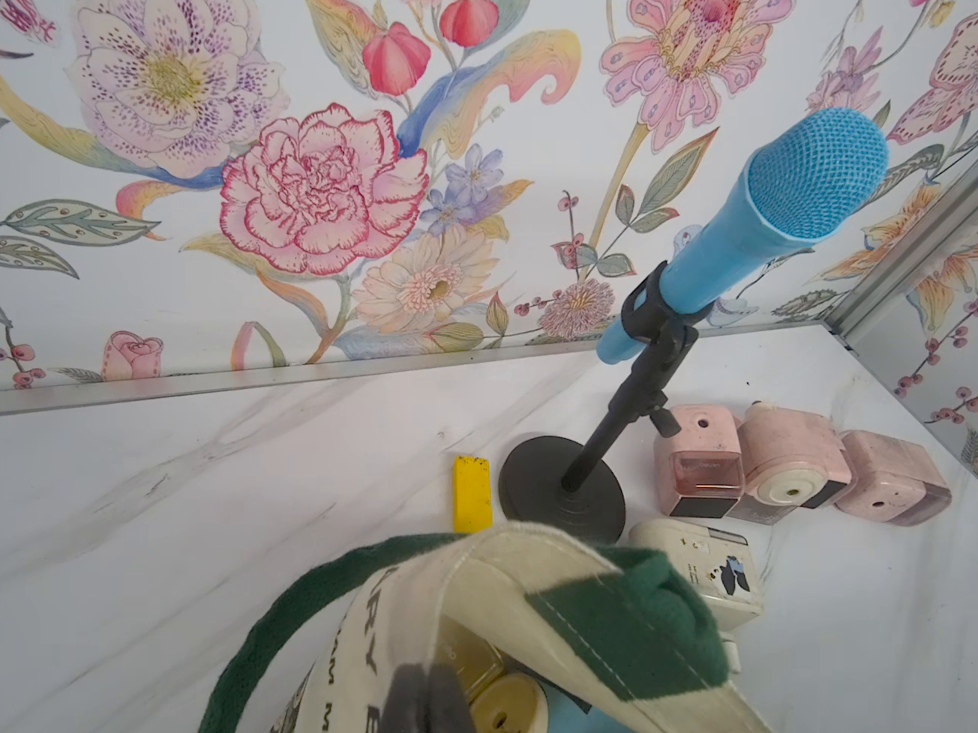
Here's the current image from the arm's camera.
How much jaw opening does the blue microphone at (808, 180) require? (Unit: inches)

About 1.6 inches, judging by the image.

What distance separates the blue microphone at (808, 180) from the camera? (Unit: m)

I'd say 0.212 metres.

